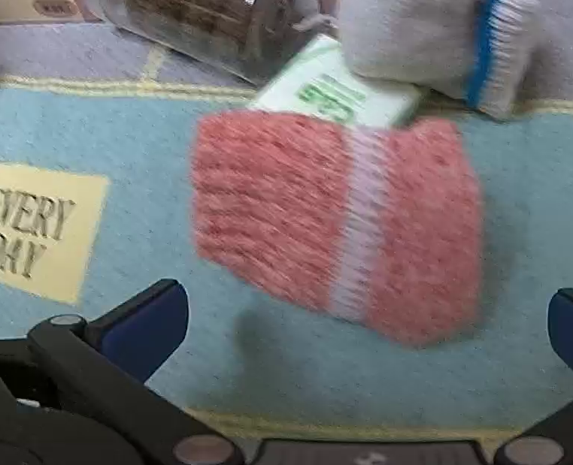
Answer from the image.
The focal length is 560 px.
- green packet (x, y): column 336, row 90
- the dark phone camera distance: Not in frame
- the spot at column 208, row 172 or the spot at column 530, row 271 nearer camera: The spot at column 208, row 172
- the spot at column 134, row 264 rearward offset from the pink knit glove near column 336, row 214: 6.1cm
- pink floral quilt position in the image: No pink floral quilt visible
